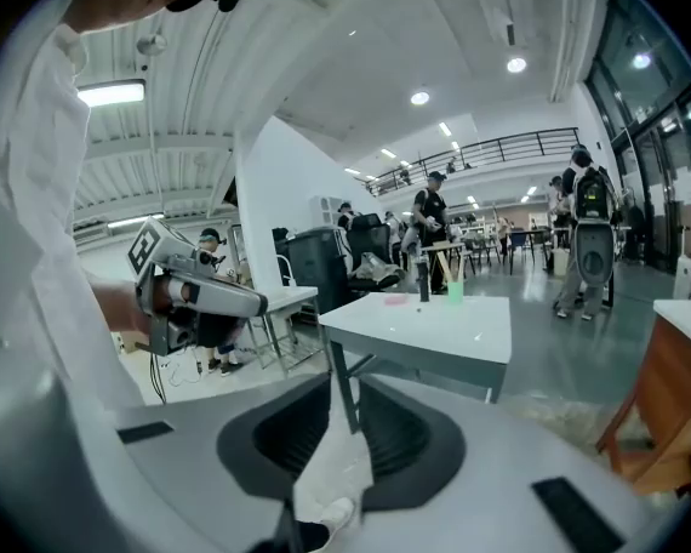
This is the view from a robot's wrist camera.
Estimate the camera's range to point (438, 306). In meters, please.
0.72
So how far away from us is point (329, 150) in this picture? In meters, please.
6.80
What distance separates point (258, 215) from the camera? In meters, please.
1.84
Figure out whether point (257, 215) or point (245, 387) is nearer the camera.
point (245, 387)
